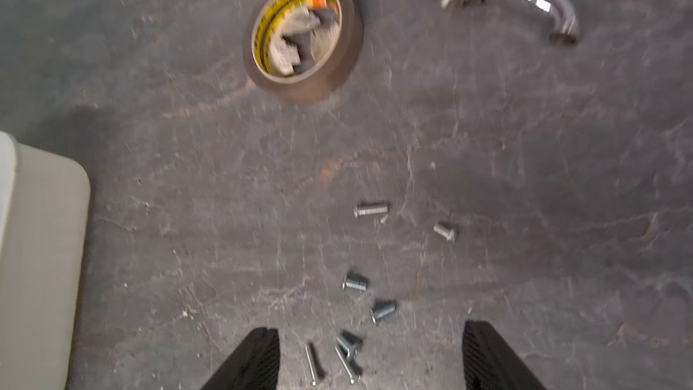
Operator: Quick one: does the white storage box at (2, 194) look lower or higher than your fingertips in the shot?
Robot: higher
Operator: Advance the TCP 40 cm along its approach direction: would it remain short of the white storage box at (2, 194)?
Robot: no
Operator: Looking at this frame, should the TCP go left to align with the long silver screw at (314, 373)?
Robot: yes
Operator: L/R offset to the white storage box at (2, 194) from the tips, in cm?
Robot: 30.2 cm left
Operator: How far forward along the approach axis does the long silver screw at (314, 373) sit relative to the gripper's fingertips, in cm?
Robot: about 7.0 cm
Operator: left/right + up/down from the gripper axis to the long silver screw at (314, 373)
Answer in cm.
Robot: 3.7 cm left / 12.0 cm down
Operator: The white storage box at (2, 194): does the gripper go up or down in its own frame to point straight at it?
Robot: down
